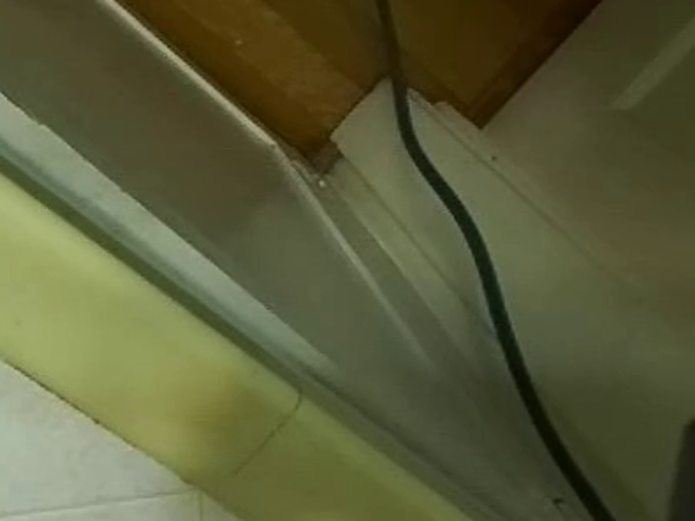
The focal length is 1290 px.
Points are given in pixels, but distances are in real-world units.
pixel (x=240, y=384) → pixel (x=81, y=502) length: 7.9 cm
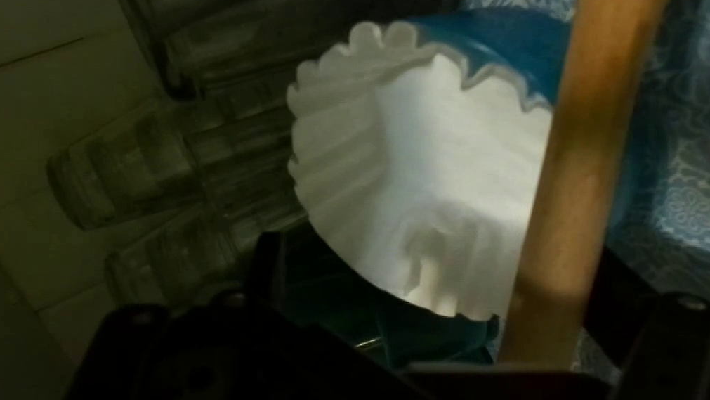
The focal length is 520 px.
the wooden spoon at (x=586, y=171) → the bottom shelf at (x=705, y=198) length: 6.6 cm
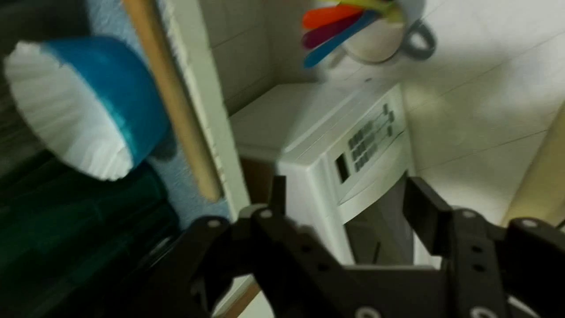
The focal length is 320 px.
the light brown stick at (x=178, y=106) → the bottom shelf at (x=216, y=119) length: 3.0 cm
